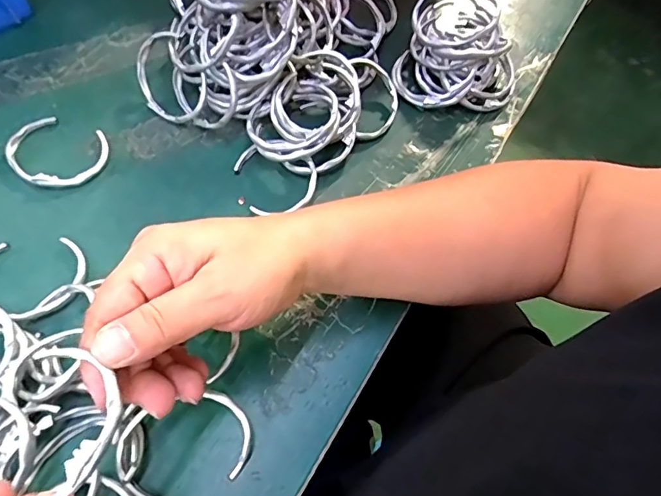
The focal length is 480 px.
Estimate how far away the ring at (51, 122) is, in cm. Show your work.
Endpoints: (3, 153), (110, 153)
Physical size ~ 7.5 cm
Size in pixels = 110 - 3 = 107 px
Depth = focal length * physical size / size in pixels = 480 * 7.5 / 107 = 33.6 cm
